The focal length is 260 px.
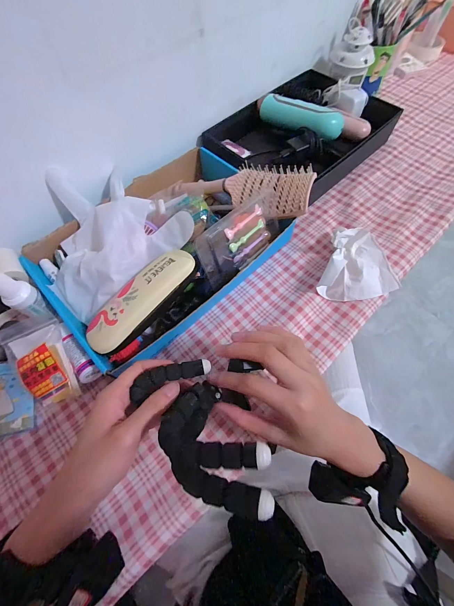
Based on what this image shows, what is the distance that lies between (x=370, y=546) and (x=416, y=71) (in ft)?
3.243

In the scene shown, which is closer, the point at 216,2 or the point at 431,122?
the point at 216,2

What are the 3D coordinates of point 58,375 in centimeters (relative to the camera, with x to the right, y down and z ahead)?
(-19.1, 8.2, 28.9)

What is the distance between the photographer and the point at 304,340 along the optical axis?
348 mm

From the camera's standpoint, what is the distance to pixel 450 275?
122.1 centimetres

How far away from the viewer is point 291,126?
46.8 cm

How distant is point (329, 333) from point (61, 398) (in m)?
0.356

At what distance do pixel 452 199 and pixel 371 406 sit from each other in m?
0.854

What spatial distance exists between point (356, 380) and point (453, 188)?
1.309 ft

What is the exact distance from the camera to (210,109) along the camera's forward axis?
17.11 inches

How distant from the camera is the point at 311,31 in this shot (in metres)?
0.485

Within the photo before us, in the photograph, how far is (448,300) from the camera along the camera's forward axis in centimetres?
115.7

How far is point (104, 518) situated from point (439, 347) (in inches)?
51.39

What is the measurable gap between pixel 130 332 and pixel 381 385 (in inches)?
41.89

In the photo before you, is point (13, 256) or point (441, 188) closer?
point (13, 256)

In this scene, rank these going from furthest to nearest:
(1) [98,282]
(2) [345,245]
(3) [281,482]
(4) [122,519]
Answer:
(3) [281,482] → (2) [345,245] → (1) [98,282] → (4) [122,519]

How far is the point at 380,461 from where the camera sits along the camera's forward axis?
24.4 cm

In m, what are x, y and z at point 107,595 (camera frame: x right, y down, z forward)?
(-0.111, 0.272, 0.239)

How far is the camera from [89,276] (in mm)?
326

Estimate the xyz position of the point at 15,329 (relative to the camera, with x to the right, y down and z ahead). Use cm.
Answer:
(-25.4, 3.2, 30.7)

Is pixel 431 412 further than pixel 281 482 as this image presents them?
Yes

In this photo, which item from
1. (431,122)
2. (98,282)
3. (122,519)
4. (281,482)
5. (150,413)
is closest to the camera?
(150,413)

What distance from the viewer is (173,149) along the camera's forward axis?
0.426m
